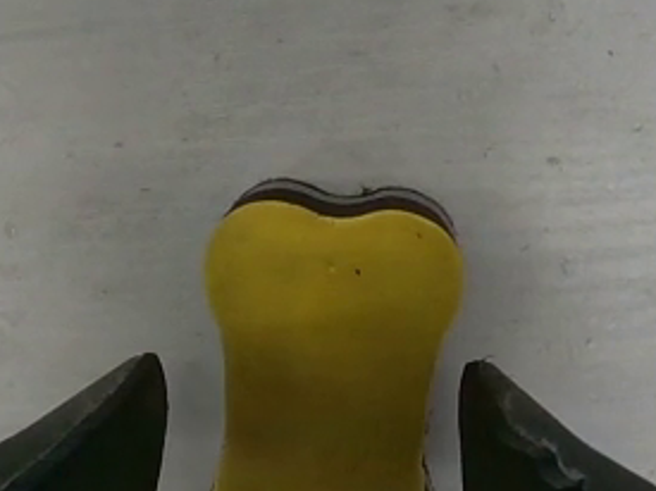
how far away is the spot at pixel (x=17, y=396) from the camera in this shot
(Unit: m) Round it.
Approximately 0.17m
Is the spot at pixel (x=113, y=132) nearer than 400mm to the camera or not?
Yep
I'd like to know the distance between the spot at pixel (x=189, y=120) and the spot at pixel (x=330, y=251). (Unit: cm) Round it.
Approximately 4cm
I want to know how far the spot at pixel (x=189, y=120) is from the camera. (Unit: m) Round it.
Approximately 0.16m
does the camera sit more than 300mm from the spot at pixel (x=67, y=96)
Nope
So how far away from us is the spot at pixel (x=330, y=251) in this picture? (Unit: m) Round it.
Approximately 0.13m
